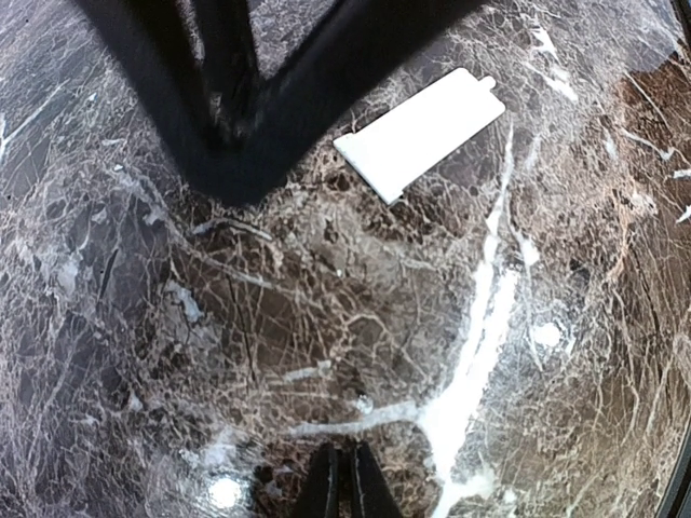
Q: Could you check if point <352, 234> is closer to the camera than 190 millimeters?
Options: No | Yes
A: Yes
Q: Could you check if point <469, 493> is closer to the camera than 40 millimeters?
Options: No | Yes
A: No
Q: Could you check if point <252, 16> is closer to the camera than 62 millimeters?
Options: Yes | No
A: No
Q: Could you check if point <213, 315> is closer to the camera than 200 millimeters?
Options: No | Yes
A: Yes
